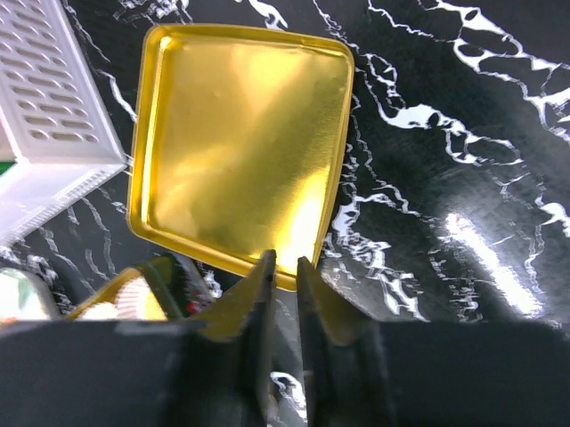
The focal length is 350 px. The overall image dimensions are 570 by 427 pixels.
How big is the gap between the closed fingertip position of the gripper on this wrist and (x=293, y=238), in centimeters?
10.5

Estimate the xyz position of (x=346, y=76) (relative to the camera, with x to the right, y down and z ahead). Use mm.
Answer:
(38, -92, 225)

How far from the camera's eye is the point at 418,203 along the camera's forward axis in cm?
22.8

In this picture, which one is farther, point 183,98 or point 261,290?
point 183,98

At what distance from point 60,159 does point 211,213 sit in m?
0.121

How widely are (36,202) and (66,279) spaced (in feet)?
0.347

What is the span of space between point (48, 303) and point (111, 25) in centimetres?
29.6

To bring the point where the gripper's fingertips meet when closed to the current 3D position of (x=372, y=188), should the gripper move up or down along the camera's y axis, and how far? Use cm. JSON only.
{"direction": "up", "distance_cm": 3.9}

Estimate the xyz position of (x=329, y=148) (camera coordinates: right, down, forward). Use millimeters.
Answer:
(26, -44, 222)

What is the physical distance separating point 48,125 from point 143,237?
0.367ft

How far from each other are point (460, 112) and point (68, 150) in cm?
28.5

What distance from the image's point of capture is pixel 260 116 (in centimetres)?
22.7

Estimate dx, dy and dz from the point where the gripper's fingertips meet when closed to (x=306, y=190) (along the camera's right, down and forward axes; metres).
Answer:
(0.014, -0.037, 0.087)

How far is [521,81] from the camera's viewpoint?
0.197 metres

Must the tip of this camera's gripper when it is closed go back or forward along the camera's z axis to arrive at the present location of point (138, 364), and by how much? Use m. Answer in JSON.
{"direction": "back", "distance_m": 0.110}

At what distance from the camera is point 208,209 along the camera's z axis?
10.91 inches

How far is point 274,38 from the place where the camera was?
0.746 feet

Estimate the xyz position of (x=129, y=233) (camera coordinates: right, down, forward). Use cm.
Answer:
(-15.1, 1.5, 33.1)

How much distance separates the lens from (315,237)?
254mm

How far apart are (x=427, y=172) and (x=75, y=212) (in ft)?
1.105

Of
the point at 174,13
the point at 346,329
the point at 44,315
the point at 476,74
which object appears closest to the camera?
the point at 346,329

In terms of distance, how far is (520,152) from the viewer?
0.664ft

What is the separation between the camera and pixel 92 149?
29.1 centimetres

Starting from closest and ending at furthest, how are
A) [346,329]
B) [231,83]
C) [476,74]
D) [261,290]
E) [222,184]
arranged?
1. [346,329]
2. [261,290]
3. [476,74]
4. [231,83]
5. [222,184]

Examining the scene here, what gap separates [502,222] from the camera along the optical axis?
21.1 cm

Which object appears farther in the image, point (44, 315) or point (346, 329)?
point (44, 315)

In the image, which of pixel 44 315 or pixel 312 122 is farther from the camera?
pixel 44 315
